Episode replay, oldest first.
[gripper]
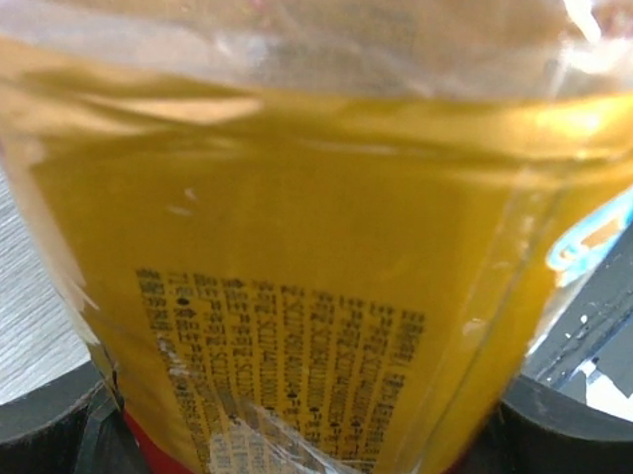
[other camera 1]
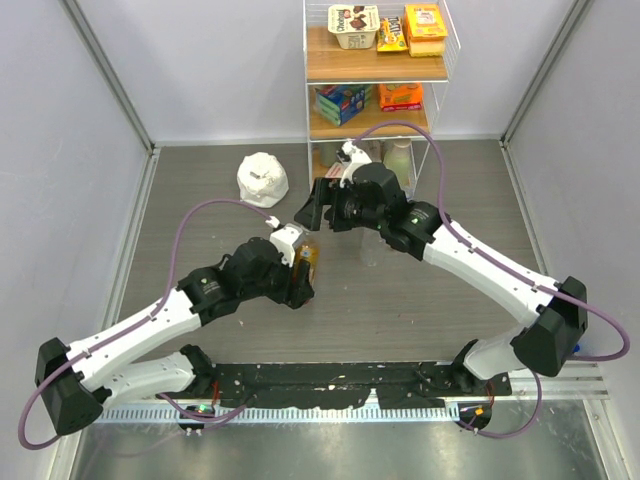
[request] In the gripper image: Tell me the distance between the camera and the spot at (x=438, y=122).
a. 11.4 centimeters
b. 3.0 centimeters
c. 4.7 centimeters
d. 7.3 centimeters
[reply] c
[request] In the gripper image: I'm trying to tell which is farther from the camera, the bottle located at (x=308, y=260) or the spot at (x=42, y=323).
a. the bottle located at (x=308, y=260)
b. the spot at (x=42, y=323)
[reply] b
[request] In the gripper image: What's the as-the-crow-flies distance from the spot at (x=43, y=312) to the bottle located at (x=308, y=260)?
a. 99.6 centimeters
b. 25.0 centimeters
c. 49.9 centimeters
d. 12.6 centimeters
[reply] b
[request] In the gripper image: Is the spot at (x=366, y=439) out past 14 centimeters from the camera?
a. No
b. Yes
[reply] a
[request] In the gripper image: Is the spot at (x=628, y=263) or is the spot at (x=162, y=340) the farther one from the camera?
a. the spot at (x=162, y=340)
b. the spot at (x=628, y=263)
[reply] b
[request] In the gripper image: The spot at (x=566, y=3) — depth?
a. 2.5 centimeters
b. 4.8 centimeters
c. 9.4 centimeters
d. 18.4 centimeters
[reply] b
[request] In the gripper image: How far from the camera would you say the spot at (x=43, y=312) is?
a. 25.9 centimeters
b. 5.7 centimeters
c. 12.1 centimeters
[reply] a
